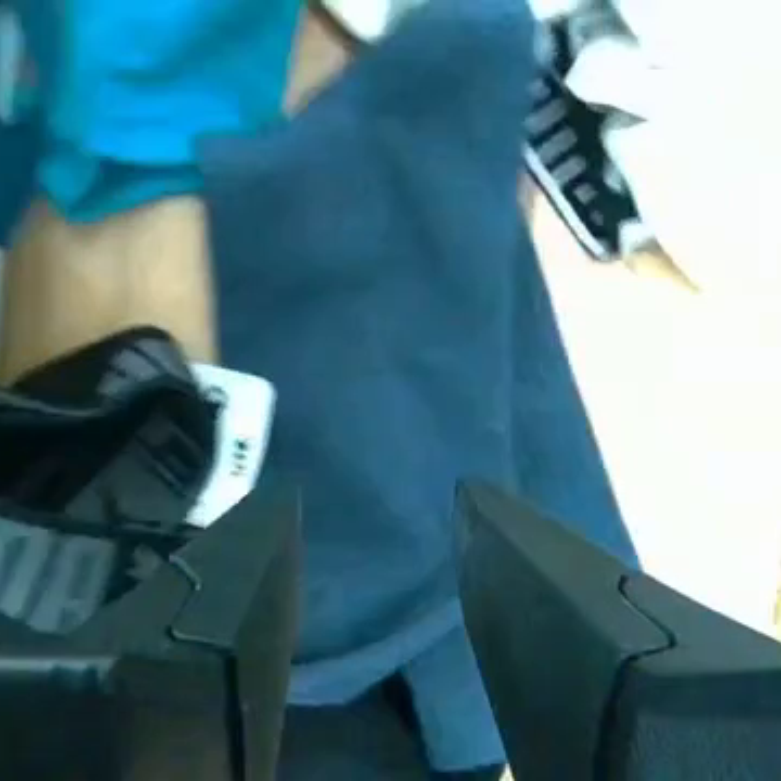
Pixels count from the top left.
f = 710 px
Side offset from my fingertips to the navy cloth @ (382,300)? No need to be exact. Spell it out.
Right by one centimetre
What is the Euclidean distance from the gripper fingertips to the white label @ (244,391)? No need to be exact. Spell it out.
Twelve centimetres
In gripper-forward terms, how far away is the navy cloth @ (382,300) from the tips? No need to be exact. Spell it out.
Eleven centimetres
